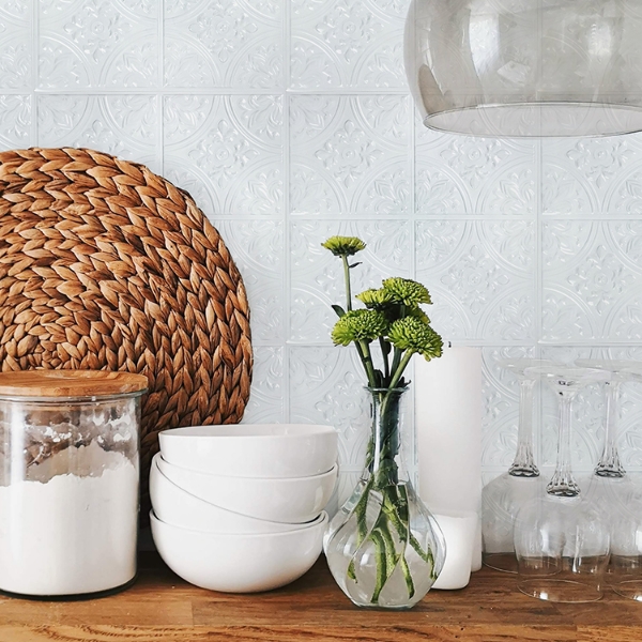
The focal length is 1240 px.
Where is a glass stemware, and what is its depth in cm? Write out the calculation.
Pixel: (563, 516)
Endpoints: (561, 599), (567, 368)
Span in the image = √((567 - 561)² + (599 - 368)²) = 231 px
Real span ≈ 20.0 cm
Distance = focal length × real span / span in the image = 1240 × 20.0 / 231 = 107.4 cm
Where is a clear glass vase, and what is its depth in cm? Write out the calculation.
Pixel: (384, 522)
Endpoints: (384, 390), (384, 606)
Span in the image = 606 - 390 = 216 px
Real span ≈ 18.0 cm
Distance = focal length × real span / span in the image = 1240 × 18.0 / 216 = 103.3 cm
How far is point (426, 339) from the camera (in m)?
1.010
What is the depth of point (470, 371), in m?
1.137
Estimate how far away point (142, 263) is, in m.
1.203
